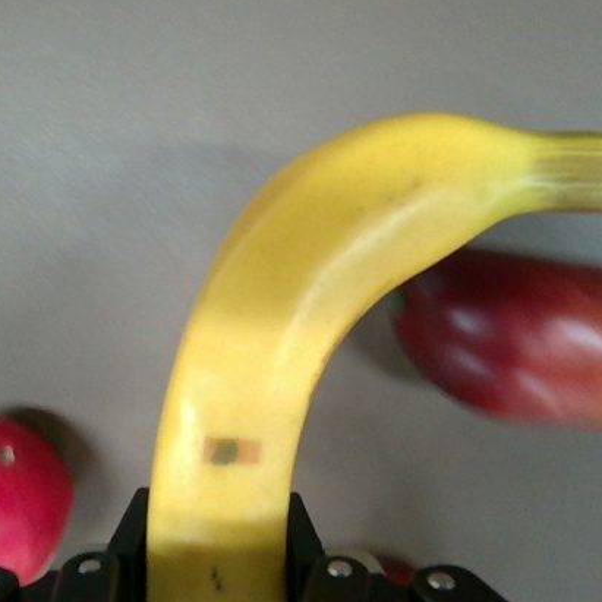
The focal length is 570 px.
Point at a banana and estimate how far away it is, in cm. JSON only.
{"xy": [359, 214], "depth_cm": 11.6}
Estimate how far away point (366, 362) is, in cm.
25.8
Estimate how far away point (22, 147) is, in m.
0.254
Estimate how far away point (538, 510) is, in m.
0.265
